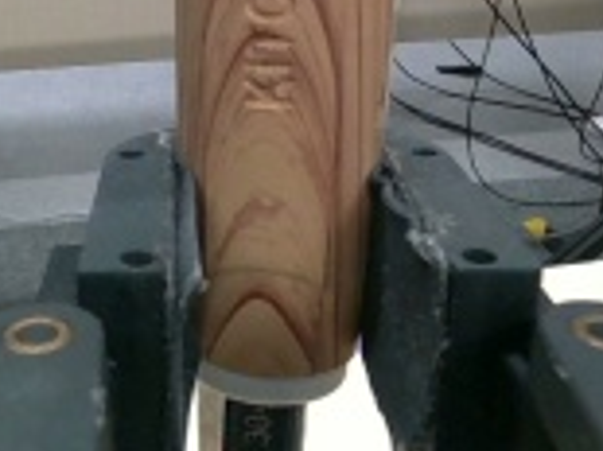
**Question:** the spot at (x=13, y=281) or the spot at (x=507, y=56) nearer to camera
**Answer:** The spot at (x=13, y=281), it seems.

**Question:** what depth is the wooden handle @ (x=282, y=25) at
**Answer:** Somewhere near 8.7 centimeters.

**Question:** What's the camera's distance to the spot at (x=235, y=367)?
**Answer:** That's 10.0 centimeters.

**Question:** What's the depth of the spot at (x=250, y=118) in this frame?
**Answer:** Around 9.0 centimeters.

